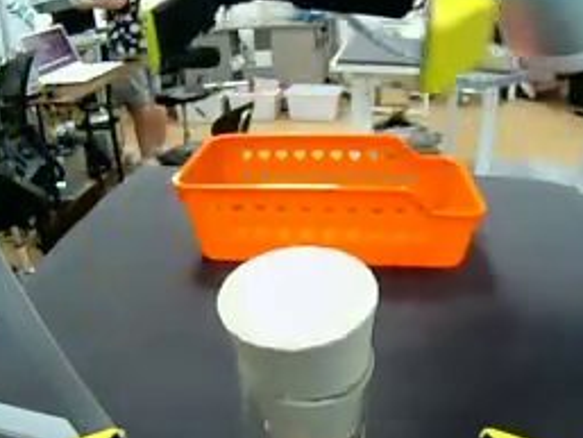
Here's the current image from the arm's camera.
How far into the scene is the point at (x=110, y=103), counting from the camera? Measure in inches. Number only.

93.6

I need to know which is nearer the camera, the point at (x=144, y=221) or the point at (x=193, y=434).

point at (x=193, y=434)

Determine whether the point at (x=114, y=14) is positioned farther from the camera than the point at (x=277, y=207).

Yes.

